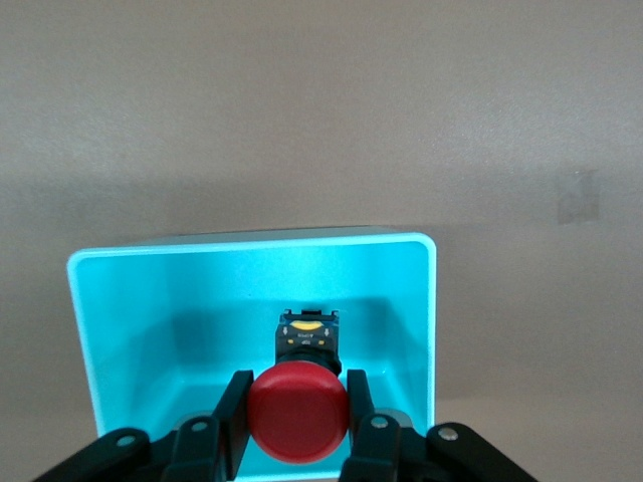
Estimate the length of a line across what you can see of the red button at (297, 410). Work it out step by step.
Real size ~ 3.7 cm
Edges: (297, 362), (297, 463)
Size in the image = 463 - 362 = 101 px
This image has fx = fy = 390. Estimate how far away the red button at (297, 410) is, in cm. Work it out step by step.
Distance = focal length * real size / size in the image = 390 * 3.7 / 101 = 14.3 cm
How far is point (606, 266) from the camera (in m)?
0.229
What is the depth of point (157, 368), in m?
0.209
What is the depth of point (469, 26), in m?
0.201
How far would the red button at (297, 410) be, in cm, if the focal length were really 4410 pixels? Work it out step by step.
Distance = focal length * real size / size in the image = 4410 * 3.7 / 101 = 161.6 cm
